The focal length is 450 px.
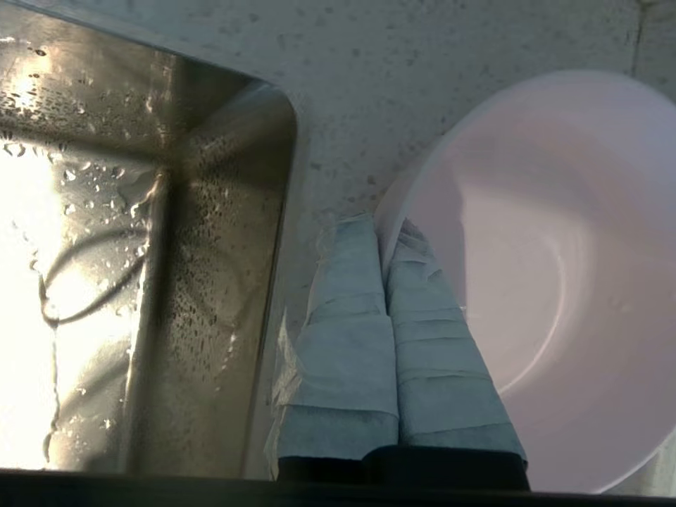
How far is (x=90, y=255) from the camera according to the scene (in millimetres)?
347

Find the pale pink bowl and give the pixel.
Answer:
(585, 268)

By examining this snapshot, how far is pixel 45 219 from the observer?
13.02 inches

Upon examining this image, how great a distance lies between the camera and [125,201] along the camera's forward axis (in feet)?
1.168

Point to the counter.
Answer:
(373, 92)

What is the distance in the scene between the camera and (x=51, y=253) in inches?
13.17

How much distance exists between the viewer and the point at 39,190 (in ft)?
1.074

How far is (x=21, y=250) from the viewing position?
0.326 m

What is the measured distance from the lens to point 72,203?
1.111 feet
